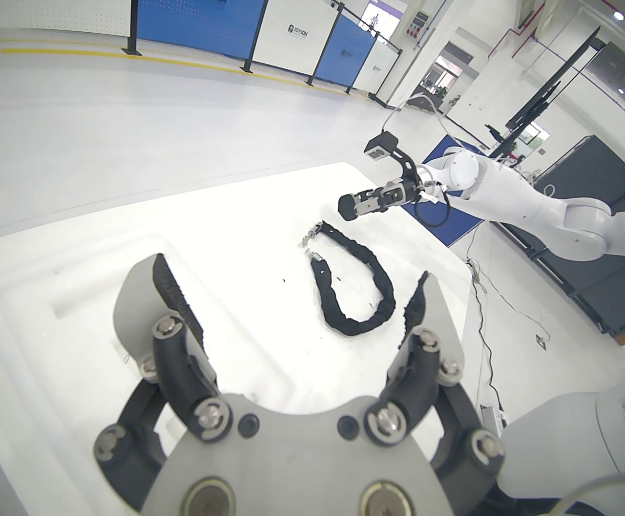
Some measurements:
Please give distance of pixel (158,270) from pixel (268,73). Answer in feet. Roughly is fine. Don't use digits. fourteen feet
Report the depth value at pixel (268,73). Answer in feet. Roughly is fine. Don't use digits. eleven feet
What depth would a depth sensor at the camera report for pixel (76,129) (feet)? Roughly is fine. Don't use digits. four feet
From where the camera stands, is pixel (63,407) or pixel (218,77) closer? pixel (63,407)
